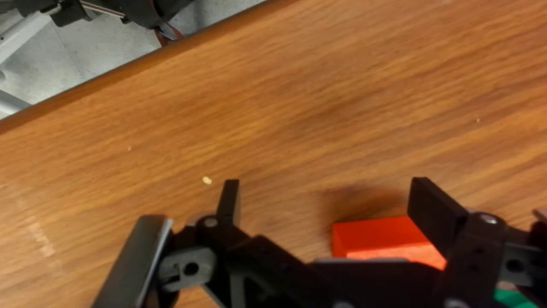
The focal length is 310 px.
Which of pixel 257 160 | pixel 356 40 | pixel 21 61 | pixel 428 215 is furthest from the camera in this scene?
pixel 21 61

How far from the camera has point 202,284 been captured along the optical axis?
11.5 cm

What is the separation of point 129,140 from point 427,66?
17.5cm

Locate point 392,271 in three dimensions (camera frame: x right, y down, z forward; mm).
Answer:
(34, 34, 91)

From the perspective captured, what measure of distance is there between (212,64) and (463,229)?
138 millimetres

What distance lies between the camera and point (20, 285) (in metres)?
0.211

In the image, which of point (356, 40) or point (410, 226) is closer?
point (356, 40)

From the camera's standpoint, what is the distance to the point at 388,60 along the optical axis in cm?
17.5

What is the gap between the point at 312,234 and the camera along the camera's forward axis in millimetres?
211

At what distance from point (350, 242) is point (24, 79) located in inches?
39.60

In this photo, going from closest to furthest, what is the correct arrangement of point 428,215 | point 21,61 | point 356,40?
point 428,215, point 356,40, point 21,61

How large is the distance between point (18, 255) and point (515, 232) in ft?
0.890

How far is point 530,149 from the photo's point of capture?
0.198m

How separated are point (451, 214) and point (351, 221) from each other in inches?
3.48

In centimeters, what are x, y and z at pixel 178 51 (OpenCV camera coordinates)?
(-5.1, -5.5, 16.7)

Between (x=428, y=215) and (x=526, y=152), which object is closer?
(x=428, y=215)

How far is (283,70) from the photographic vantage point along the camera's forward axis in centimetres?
17.3

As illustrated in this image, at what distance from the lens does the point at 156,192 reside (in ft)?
0.635

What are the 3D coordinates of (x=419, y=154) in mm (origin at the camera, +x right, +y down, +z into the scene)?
(91, 0, 196)

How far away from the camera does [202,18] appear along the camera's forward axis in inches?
31.30

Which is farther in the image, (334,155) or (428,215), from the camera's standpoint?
(334,155)

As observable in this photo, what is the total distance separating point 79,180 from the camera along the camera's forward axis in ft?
0.617

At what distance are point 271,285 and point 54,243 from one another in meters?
0.188
